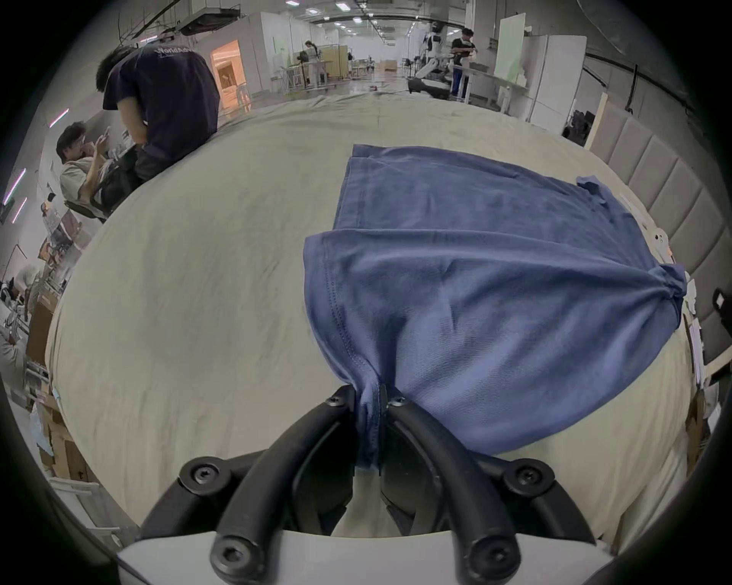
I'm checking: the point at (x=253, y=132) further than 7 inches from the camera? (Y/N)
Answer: Y
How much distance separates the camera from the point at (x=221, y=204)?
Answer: Approx. 8.5 inches
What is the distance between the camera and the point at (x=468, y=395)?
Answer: Approx. 4.3 inches
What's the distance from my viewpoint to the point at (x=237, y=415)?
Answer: Approx. 4.1 inches
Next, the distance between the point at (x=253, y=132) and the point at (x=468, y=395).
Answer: Approx. 25.0 inches
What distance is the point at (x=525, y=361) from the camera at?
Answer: Approx. 4.5 inches
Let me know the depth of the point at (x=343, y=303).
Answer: Approx. 5.3 inches
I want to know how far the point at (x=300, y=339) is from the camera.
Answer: Approx. 5.1 inches
